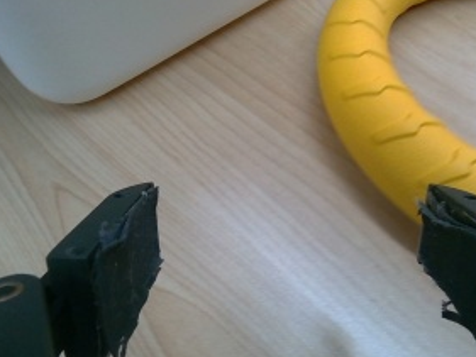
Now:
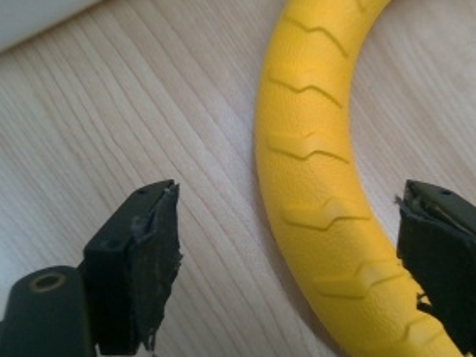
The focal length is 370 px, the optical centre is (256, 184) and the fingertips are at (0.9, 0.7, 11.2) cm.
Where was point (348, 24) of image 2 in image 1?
[377, 18]
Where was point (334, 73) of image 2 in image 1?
[378, 45]
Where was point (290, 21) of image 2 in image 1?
[334, 24]
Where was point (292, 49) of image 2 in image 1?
[343, 36]
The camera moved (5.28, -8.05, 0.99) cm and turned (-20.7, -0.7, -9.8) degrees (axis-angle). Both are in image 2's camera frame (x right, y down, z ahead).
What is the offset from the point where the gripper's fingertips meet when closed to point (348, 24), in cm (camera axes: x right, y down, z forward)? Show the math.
In image 1: (377, 18)
Lens distortion: small
With the camera's turn undone = (377, 18) rotated by (20.7, 0.7, 9.8) degrees = (463, -151)
Shift in y = -151 − 24 = -175 px
Pixels from centre = -151 − 184 = -335 px
Depth = (focal length × move down − pixels from centre × move ahead) / shift = (370 × (-8.05) − (-335) × 0.99) / (-175) = (-2978.5 − (-331.65)) / (-175) = -2646.85 / (-175) = 15.1 cm
Right of the camera = (x − centre x) × depth / focal length = (348 − 256) × 15.1 / 370 = 3.8 cm
Down from the camera = (y − centre y) × depth / focal length = (24 − 184) × 15.1 / 370 = -6.5 cm
From the fingertips = (right, down, depth) − fingertips = (3.8, -6.5, 15.1) − (0.9, 0.7, 11.2) = (2.9, -7.2, 3.9) cm
Would closing now pinch that exact spot? no
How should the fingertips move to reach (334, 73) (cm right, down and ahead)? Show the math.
In image 1: (378, 45)
Lens distortion: small
With the camera's turn undone = (378, 45) rotated by (20.7, 0.7, 9.8) degrees = (452, -109)
Shift in y = -109 − 73 = -182 px
Pixels from centre = -109 − 184 = -293 px
Depth = (focal length × move down − pixels from centre × move ahead) / shift = (370 × (-8.05) − (-293) × 0.99) / (-182) = (-2978.5 − (-290.07)) / (-182) = -2688.43 / (-182) = 14.8 cm
Right of the camera = (x − centre x) × depth / focal length = (334 − 256) × 14.8 / 370 = 3.1 cm
Down from the camera = (y − centre y) × depth / focal length = (73 − 184) × 14.8 / 370 = -4.4 cm
From the fingertips = (right, down, depth) − fingertips = (3.1, -4.4, 14.8) − (0.9, 0.7, 11.2) = (2.2, -5.1, 3.6) cm
Would closing now pinch that exact spot? no
